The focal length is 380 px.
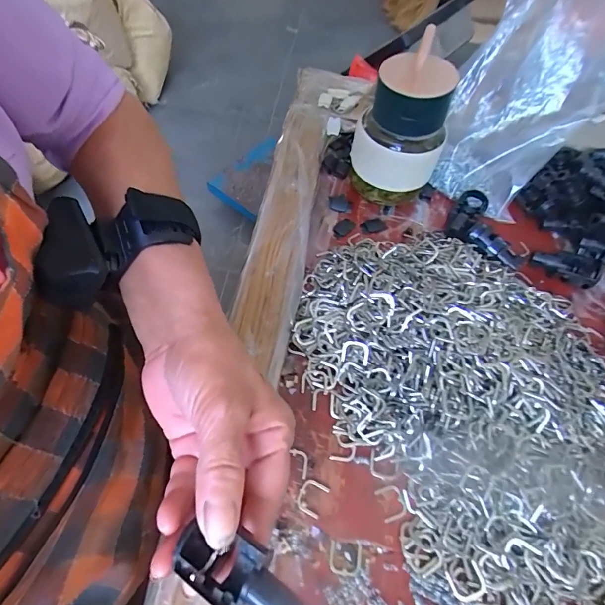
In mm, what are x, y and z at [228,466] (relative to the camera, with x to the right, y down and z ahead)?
(-30, 66, 154)

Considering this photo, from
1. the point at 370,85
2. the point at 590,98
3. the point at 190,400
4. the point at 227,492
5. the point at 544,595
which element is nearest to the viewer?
the point at 227,492

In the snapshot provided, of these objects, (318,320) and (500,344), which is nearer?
(500,344)

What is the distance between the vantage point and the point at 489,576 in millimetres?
217

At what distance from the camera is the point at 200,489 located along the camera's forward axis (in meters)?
0.153

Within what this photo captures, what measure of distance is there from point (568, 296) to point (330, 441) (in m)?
0.248

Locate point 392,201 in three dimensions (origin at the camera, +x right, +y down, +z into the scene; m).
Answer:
(0.085, -0.096, 0.365)

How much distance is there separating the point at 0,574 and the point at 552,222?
0.499 meters

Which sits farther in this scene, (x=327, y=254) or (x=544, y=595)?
(x=327, y=254)

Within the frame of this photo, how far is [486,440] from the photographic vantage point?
0.227m

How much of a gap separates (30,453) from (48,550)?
6.2 centimetres

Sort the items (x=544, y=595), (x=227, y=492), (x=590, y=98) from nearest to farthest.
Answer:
(x=227, y=492) → (x=544, y=595) → (x=590, y=98)

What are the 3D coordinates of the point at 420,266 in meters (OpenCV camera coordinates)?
(0.090, -0.027, 0.292)

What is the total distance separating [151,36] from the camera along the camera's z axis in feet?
5.512

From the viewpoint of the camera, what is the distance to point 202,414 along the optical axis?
0.167 meters

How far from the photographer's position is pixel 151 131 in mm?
262

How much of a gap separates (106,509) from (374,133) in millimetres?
352

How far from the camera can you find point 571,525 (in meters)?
0.223

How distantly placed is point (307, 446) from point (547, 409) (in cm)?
14.9

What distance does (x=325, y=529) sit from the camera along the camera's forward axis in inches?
8.97

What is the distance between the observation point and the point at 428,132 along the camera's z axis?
0.311 meters

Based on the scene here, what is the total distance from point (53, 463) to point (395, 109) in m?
0.344

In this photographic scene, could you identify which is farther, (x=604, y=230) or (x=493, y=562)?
(x=604, y=230)
